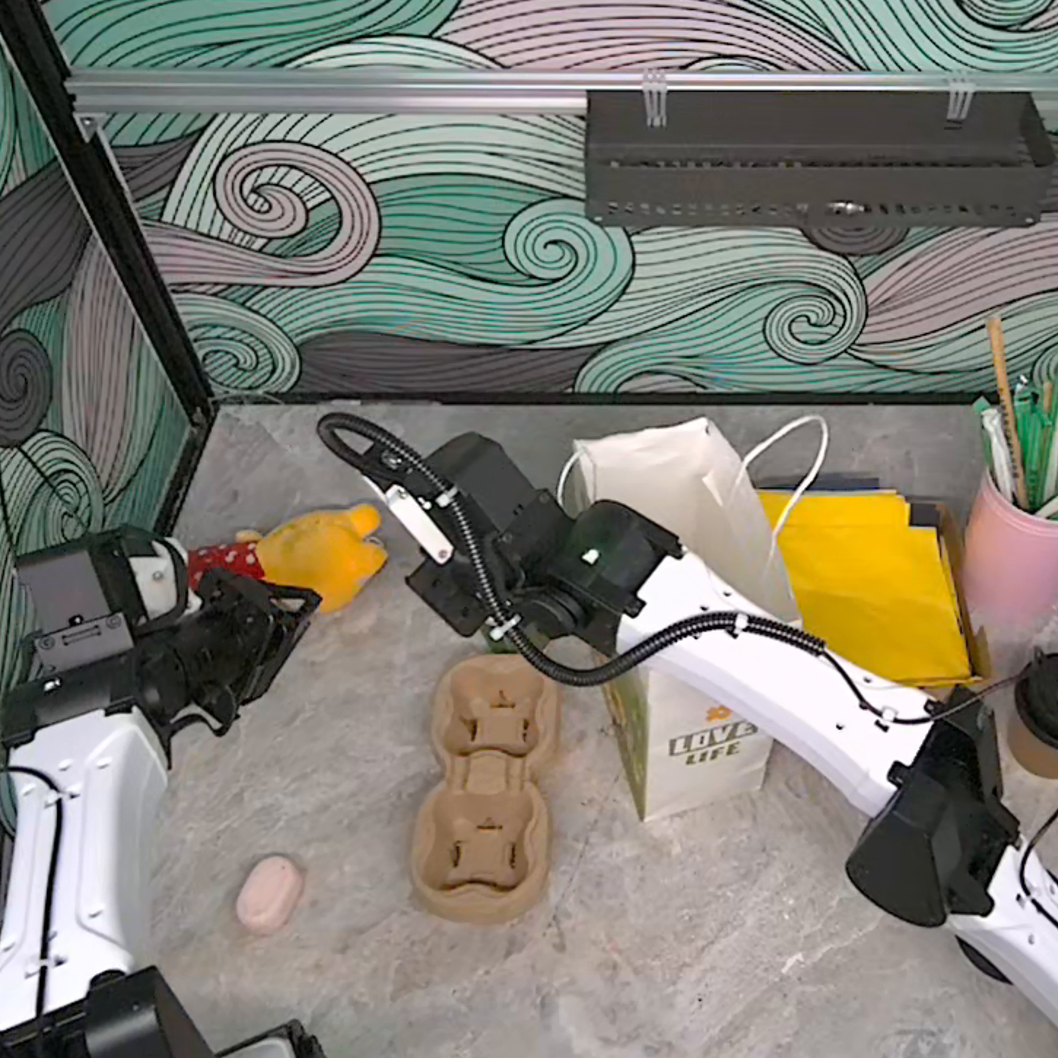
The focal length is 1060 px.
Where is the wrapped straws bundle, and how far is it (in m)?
(1057, 453), 0.963 m
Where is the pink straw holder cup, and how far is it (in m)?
(1022, 566), 1.016 m
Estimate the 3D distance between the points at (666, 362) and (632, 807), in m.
0.534
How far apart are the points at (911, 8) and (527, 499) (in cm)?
59.3
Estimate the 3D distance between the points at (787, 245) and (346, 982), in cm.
81.0
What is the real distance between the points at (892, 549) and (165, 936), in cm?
72.0
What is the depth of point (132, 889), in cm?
47.9
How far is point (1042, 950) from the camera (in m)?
0.619
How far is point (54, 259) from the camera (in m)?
0.992
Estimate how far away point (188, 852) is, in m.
0.892
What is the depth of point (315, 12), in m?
0.933
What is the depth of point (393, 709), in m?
0.980
